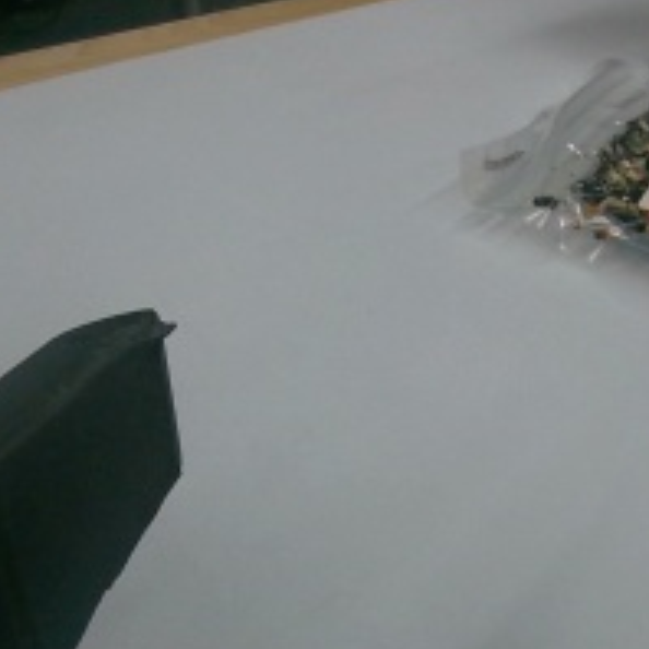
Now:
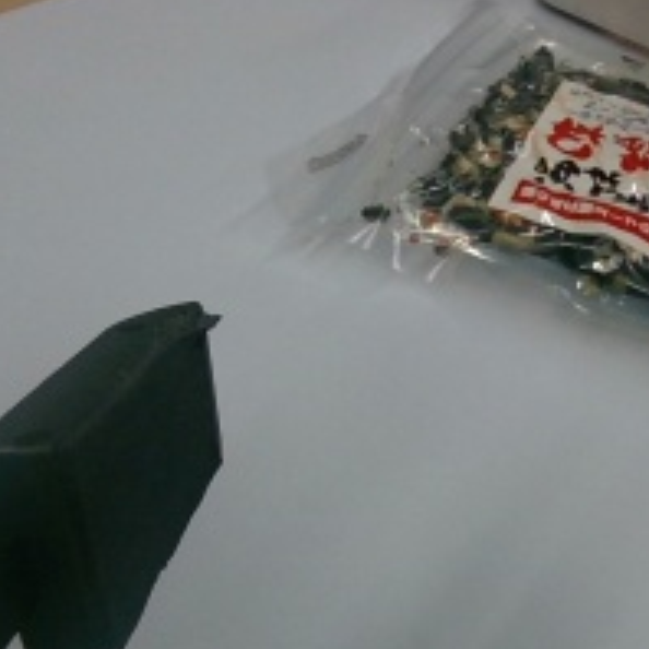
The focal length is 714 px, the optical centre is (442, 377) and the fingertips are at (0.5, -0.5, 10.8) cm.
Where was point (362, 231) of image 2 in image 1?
[535, 214]
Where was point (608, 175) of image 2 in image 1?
out of view
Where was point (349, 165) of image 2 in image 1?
[513, 170]
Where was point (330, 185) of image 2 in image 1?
[501, 182]
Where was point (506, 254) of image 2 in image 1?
out of view
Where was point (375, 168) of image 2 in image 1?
[539, 172]
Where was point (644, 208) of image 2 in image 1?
out of view
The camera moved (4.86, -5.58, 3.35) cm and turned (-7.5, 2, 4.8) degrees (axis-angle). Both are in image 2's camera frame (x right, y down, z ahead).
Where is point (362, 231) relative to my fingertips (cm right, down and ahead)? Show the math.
In image 1: (535, 214)
Lens distortion: small
Without the rotation = (535, 214) rotated by (7.5, -2, -4.8) degrees = (495, 106)
Disparity in x = 495 - 362 = 133 px
Pixels from centre = 495 - 442 = 53 px
Depth = (focal length × move right - pixels from centre × move ahead) / disparity = (714 × 4.86 - 53 × 3.35) / 133 = (3470.04 - 177.55) / 133 = 3292.49 / 133 = 24.8 cm
Right of the camera = (x - centre x) × depth / focal length = (362 - 442) × 24.8 / 714 = -2.8 cm
Down from the camera = (y - centre y) × depth / focal length = (231 - 377) × 24.8 / 714 = -5.1 cm
Offset = (right, down, depth) - fingertips = (-2.8, -5.1, 24.8) - (0.5, -0.5, 10.8) = (-3.3, -4.6, 14.0) cm
Between the fingers? no
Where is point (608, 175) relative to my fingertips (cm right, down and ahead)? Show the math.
In image 1: out of view, so can't triangulate
Depth by eye ≈ 27.6 cm
Right of the camera = (x - centre x) × depth / focal length = (608 - 442) × 27.6 / 714 = 6.4 cm
Down from the camera = (y - centre y) × depth / focal length = (175 - 377) × 27.6 / 714 = -7.8 cm
Offset = (right, down, depth) - fingertips = (6.4, -7.8, 27.6) - (0.5, -0.5, 10.8) = (5.9, -7.3, 16.8) cm
Between the fingers? no
